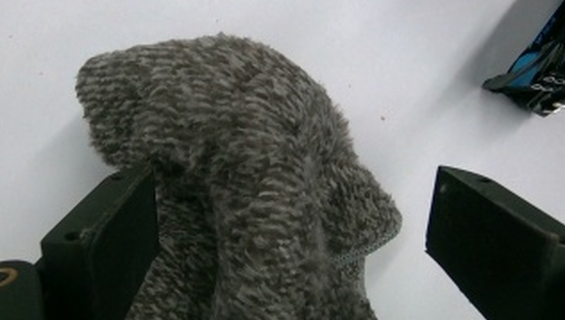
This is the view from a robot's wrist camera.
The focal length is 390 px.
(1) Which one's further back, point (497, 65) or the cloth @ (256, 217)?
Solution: point (497, 65)
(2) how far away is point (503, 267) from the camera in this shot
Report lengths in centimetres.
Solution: 7.9 cm
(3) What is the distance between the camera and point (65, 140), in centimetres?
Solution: 17.3 cm
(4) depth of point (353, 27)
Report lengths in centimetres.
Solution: 20.5 cm
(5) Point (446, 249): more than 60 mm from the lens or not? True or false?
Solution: true
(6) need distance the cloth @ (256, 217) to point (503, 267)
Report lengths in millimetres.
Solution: 53 mm
